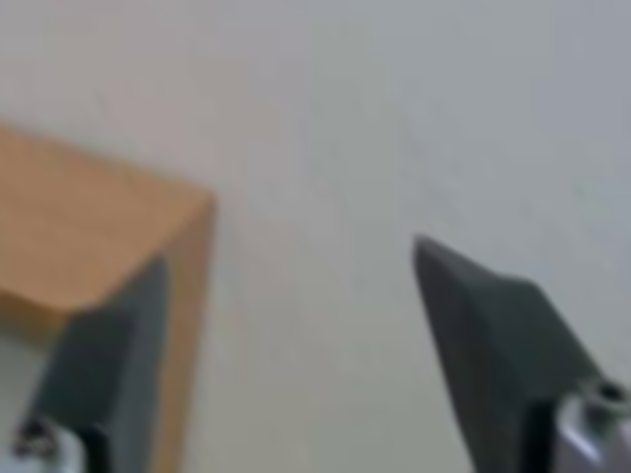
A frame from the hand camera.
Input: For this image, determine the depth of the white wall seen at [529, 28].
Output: around 63.1 centimeters
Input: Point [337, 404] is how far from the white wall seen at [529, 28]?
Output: around 36.2 centimeters
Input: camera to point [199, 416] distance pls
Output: around 74.8 centimeters
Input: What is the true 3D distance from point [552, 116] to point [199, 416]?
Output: around 46.5 centimeters
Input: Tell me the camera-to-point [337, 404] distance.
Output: around 72.3 centimeters
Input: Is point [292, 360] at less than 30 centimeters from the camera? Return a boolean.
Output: false
